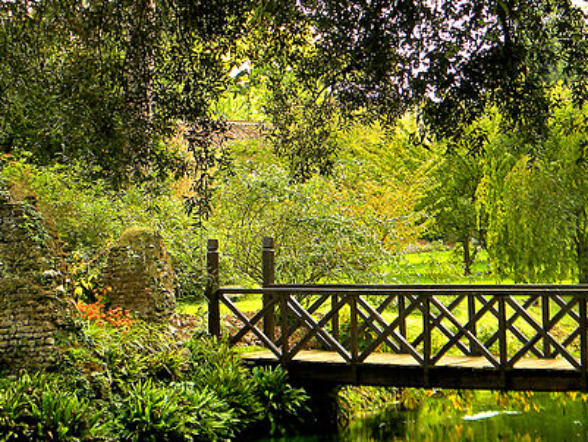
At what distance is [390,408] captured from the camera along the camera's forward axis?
49.3 feet

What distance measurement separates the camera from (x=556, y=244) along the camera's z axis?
14.6m

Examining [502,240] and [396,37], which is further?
[502,240]

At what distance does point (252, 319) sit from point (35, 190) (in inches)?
131

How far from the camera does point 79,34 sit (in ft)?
18.3

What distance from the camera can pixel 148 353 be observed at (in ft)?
42.3

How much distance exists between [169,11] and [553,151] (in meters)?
10.2

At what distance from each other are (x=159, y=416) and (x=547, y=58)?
24.5 ft

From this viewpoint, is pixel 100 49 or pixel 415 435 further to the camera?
pixel 415 435

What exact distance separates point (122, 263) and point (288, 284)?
2593mm

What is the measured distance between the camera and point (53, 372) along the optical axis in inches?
462

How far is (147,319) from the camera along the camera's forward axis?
13.9m

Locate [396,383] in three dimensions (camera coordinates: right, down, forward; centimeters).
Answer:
(121, 192, 1166)

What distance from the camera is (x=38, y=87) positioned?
634 centimetres

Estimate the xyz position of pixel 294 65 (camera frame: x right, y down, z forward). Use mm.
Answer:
(0, -966, 6104)

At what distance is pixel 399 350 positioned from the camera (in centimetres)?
1212

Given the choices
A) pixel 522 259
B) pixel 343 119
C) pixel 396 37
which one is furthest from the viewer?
pixel 522 259

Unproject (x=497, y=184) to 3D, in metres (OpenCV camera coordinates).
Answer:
(3.12, -0.56, 15.06)

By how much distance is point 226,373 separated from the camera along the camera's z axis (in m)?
12.8

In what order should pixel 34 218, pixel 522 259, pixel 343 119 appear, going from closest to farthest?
pixel 343 119
pixel 34 218
pixel 522 259

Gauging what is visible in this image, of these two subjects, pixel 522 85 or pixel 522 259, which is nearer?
pixel 522 85

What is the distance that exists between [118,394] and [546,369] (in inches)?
198

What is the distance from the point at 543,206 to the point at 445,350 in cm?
412
